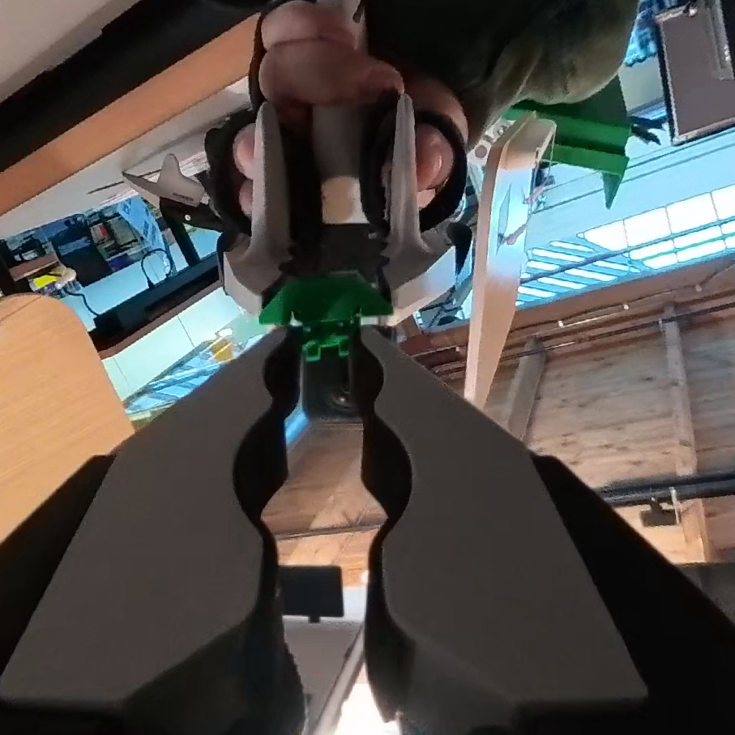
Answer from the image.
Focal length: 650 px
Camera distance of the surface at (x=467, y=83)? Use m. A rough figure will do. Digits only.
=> 0.25
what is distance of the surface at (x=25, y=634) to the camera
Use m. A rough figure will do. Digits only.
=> 0.07
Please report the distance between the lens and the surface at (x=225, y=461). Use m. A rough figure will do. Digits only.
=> 0.09
